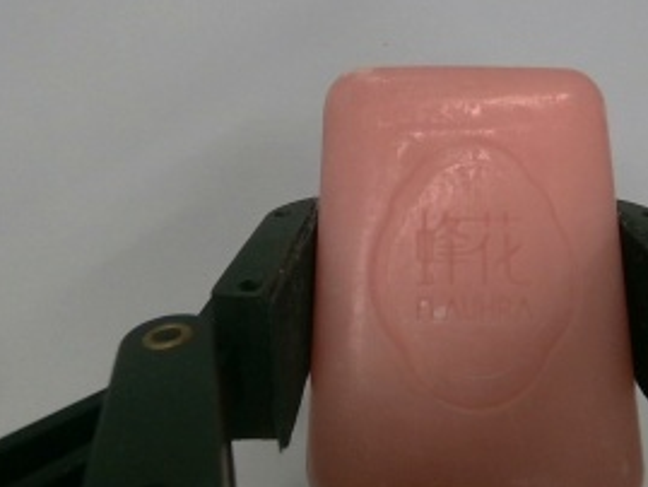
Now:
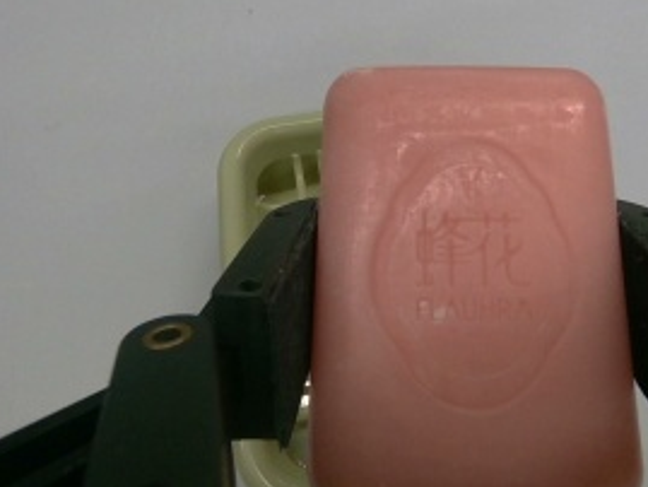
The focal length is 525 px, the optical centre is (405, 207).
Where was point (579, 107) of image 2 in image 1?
moved
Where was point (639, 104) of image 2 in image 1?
[96, 15]
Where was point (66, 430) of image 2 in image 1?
on the gripper
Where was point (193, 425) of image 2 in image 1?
on the gripper
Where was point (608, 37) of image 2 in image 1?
out of view
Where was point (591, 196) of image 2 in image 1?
moved
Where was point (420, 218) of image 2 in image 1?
moved
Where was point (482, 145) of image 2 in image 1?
moved
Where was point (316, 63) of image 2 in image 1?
out of view
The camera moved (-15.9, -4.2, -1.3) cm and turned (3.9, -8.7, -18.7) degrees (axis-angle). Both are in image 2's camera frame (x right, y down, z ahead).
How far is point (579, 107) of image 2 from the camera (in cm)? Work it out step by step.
Same point in image 1: it moved, so can't triangulate
Depth ≈ 8.8 cm
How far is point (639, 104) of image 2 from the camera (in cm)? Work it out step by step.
Same point in image 1: (96, 15)
Lens distortion: small
Corrected for the turn = (96, 15) rotated by (-3.9, 8.7, 18.7) degrees = (264, -4)
Shift in x = 264 − 639 = -375 px
Pixels from centre = 264 − 405 = -141 px
Depth = (focal length × move right − pixels from centre × move ahead) ÷ shift = (525 × (-15.9) − (-141) × (-1.3)) ÷ (-375) = (-8347.5 − 183.3) ÷ (-375) = -8530.8 ÷ (-375) = 22.7 cm
